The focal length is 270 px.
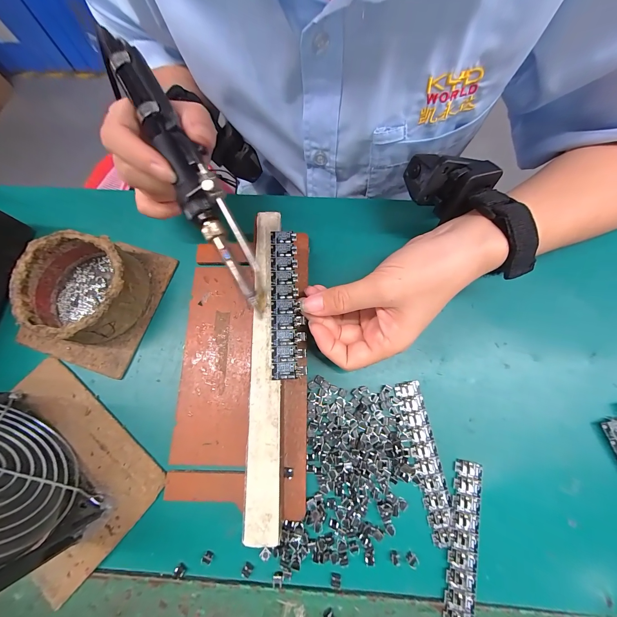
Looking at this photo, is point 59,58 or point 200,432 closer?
point 200,432

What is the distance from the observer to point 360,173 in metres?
0.254

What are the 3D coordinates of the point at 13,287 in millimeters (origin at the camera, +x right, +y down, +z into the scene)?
(-218, -16, 200)

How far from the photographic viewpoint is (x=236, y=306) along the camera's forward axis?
22.7cm

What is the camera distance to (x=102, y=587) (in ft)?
0.593

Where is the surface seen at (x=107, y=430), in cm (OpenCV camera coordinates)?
(-15.4, 9.3, 20.7)

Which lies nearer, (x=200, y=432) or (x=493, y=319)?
(x=200, y=432)

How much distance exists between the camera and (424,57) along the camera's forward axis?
6.83 inches

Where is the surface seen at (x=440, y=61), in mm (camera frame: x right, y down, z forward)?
(85, -159, 174)

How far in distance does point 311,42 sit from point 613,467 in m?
0.360

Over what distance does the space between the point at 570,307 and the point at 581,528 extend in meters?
0.161

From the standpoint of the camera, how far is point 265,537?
156 mm

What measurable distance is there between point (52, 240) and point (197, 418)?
0.176 m

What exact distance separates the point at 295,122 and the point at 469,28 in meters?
0.126

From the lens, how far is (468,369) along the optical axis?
0.216 metres

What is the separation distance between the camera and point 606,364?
214mm

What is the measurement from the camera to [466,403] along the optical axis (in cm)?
21.0

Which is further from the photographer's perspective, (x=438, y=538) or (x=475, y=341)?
(x=475, y=341)

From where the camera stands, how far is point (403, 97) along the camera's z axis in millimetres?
193

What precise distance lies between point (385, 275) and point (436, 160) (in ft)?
0.298

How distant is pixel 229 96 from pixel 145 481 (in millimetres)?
306
